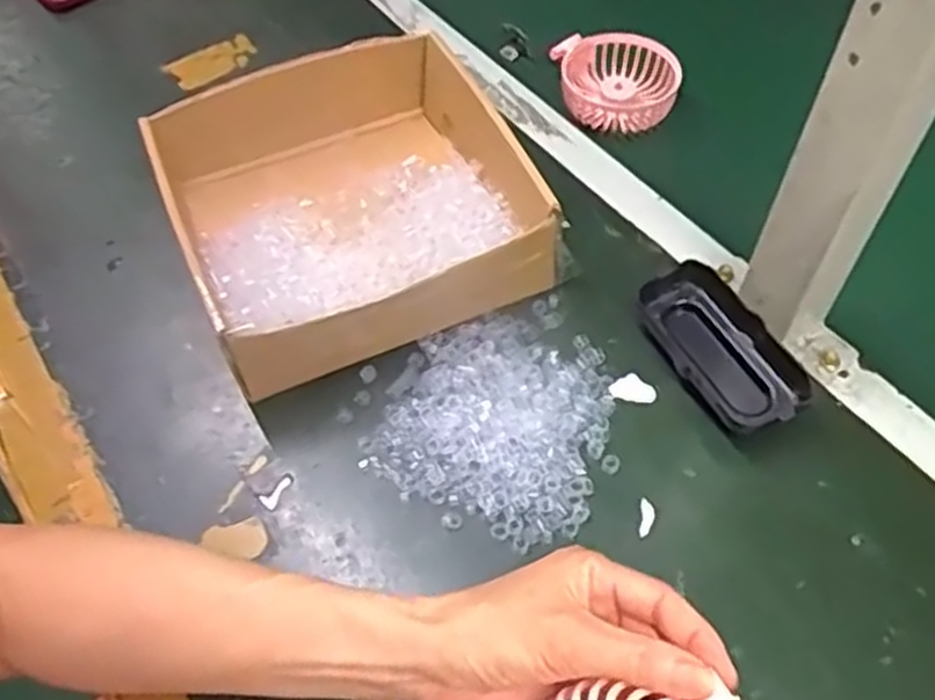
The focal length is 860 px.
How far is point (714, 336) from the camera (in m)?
0.481
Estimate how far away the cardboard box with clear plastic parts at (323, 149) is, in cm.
53.5
